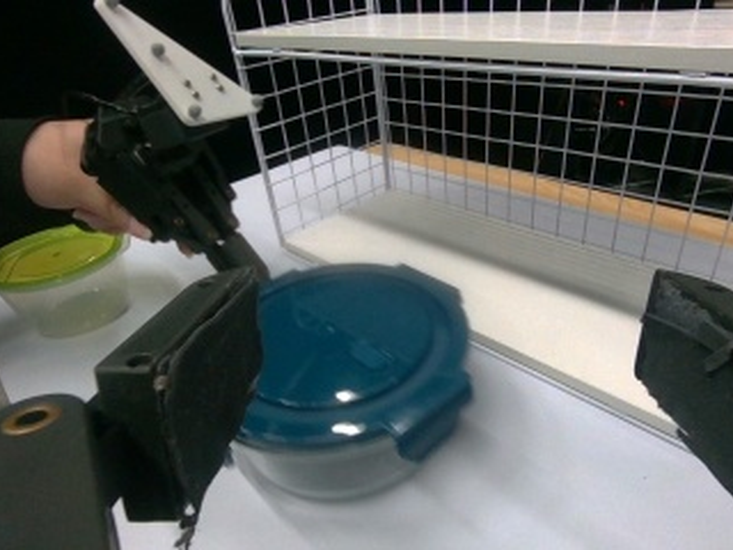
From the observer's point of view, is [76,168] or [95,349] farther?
[95,349]

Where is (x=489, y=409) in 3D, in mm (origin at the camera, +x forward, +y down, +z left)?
(299, 82, -75)

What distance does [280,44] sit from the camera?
1.187ft

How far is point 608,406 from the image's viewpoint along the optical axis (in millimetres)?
284

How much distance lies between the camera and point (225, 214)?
33.6cm

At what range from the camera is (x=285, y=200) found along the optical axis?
2.032 feet

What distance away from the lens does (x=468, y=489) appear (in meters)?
0.255

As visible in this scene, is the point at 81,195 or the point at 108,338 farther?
the point at 108,338

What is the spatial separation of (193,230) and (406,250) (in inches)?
7.72

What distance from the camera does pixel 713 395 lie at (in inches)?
2.86

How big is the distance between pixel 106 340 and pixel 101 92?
35.32 inches

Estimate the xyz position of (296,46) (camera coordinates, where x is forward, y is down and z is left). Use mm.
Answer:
(348, -158, 48)

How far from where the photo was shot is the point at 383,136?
0.550 meters

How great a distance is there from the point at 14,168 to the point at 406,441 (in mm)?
277

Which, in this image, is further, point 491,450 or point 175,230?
point 175,230

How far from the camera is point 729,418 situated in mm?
70

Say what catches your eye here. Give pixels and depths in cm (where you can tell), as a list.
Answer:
- dark teal clip-on lid [353, 344]: 26.3 cm
- white wire rack [557, 127]
- yellow-green lid [51, 257]: 41.0 cm

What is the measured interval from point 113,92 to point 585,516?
121.0 cm
